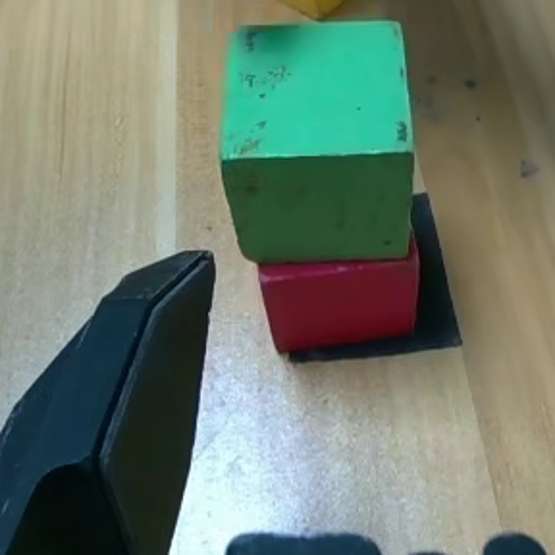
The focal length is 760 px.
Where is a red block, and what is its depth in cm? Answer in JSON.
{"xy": [342, 293], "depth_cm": 18.8}
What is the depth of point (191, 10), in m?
0.290
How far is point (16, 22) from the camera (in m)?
0.287
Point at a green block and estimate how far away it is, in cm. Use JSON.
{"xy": [317, 137], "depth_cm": 15.4}
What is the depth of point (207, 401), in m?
0.203
